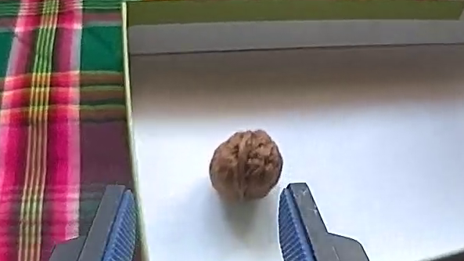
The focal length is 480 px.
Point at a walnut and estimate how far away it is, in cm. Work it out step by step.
Pixel: (246, 163)
Endpoints: (209, 168), (282, 162)
Size in pixels = sqrt((282 - 209)^2 + (168 - 162)^2) = 73 px
Physical size ≈ 2.8 cm
Depth = focal length * physical size / size in pixels = 480 * 2.8 / 73 = 18.4 cm
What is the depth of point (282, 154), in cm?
19.2
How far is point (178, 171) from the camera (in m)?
0.200
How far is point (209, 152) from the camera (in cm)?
20.8
